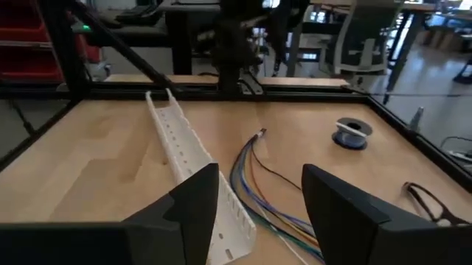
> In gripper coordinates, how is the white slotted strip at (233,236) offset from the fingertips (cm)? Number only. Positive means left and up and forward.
+1.7, -16.2, +12.9
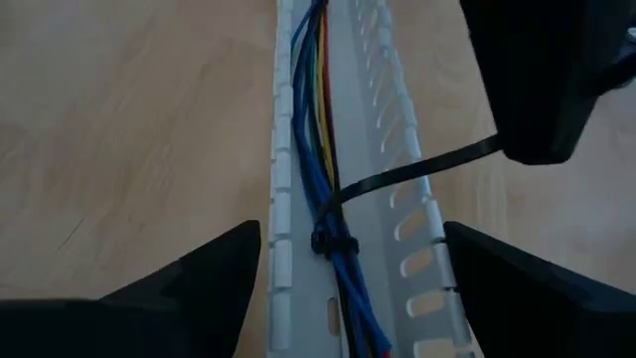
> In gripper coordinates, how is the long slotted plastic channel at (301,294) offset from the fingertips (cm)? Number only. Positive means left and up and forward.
+1.8, -3.3, +1.0
